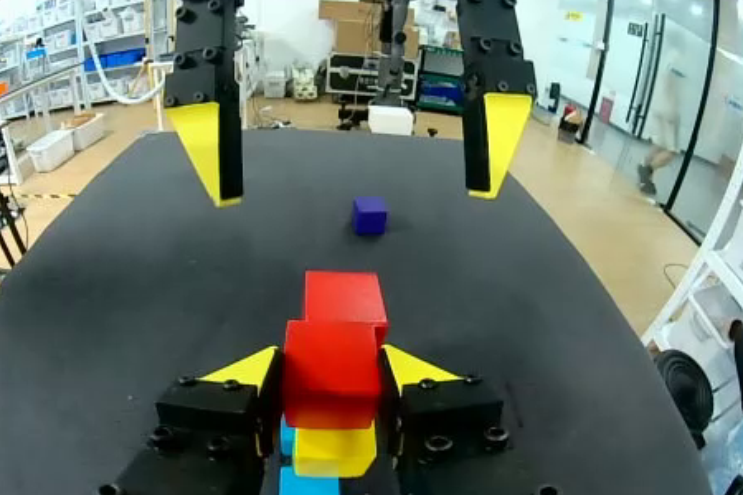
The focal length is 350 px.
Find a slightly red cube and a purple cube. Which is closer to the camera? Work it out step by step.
Slightly red cube: at (337, 294), depth ~ 13.8 cm
Purple cube: at (370, 210), depth ~ 35.9 cm
Depths: 13.8 < 35.9
Answer: slightly red cube
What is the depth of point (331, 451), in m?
0.107
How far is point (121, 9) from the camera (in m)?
3.074
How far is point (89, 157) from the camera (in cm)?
230.2
